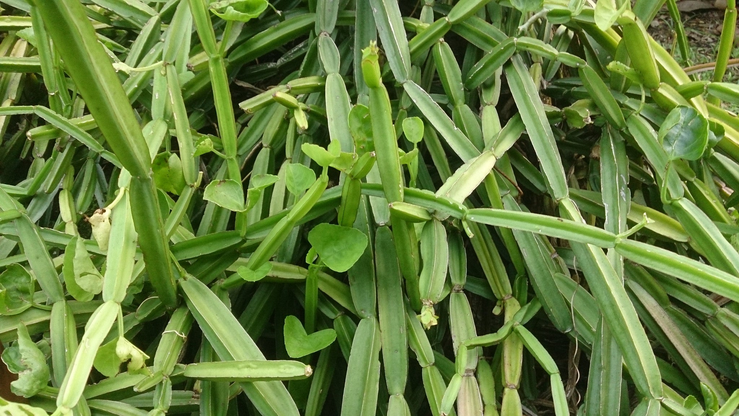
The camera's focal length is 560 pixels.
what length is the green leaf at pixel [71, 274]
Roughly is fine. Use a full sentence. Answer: Based on the photo, the length of the green leaf at pixel [71, 274] is estimated at 2 inches.
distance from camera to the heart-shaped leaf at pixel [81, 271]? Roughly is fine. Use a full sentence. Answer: In camera coordinates, the heart-shaped leaf at pixel [81, 271] has a depth of 18 inches.
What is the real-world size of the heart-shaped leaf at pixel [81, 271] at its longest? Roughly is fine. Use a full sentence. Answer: In real life, the heart-shaped leaf at pixel [81, 271] is about 2 inches long.
